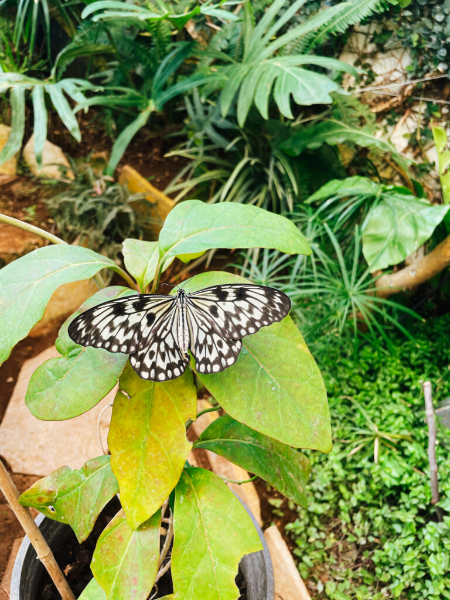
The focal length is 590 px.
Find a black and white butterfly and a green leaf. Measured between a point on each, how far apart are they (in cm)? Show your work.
Black and white butterfly: at (180, 327), depth ≈ 32.2 cm
Green leaf: at (272, 381), depth ≈ 32.5 cm
Difference in the image plane ≈ 5.9 cm
Depth difference = 32.5 - 32.2 = 0.3 cm
Total distance = sqrt(difference in the image plane^2 + depth difference^2) = sqrt(5.9^2 + 0.3^2) = 5.9 cm
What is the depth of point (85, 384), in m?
0.328
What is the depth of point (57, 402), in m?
0.327
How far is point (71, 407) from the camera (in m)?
0.324
